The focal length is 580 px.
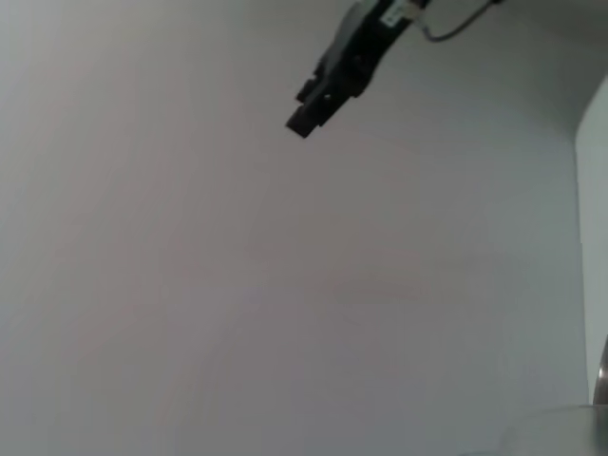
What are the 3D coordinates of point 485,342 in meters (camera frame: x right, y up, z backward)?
(0.181, -0.108, -0.559)

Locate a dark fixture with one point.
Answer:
[342, 71]

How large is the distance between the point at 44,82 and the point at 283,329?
1.235 ft

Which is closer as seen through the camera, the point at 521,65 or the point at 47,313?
the point at 47,313

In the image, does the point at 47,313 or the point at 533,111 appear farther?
the point at 533,111

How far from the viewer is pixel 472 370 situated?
539 mm

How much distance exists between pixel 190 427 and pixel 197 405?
1.8 cm

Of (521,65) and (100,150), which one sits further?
(521,65)

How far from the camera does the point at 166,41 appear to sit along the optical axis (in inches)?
27.28

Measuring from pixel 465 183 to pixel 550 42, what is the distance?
303 mm

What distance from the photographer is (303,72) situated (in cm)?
70.5

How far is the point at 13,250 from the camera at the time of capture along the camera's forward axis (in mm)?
537

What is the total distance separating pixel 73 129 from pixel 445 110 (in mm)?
430

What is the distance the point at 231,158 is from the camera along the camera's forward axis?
0.621 meters

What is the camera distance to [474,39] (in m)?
0.788

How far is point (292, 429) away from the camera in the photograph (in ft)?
1.571

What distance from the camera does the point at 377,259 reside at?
0.588m

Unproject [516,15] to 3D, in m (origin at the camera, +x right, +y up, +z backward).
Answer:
(0.309, 0.305, -0.828)
